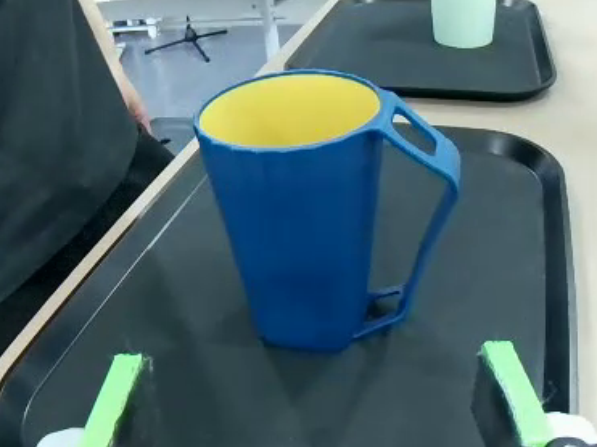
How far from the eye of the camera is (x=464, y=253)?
32.0 centimetres

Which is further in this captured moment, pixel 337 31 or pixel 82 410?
pixel 337 31

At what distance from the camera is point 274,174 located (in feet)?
0.687

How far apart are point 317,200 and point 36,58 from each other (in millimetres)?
279

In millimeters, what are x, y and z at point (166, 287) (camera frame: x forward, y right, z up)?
(322, -74, -36)

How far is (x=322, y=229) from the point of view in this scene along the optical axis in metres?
0.227

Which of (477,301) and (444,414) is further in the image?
(477,301)

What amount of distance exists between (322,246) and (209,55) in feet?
10.376

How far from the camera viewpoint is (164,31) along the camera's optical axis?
363.4cm

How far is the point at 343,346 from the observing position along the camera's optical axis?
0.271 m

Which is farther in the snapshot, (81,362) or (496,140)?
(496,140)

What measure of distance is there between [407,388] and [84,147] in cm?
31.2

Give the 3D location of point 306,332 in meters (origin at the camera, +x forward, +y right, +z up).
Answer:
(0.265, 0.004, -0.050)

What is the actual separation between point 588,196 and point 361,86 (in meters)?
0.210

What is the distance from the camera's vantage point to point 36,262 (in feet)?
1.340

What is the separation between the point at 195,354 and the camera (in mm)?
278

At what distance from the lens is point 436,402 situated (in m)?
0.241

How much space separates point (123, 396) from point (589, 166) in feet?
1.225

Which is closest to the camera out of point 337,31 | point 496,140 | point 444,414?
point 444,414

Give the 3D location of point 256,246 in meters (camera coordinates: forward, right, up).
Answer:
(0.237, -0.017, -0.010)

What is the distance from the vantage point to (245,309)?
0.988 feet

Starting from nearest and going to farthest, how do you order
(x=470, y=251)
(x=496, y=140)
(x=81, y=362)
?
(x=81, y=362) < (x=470, y=251) < (x=496, y=140)
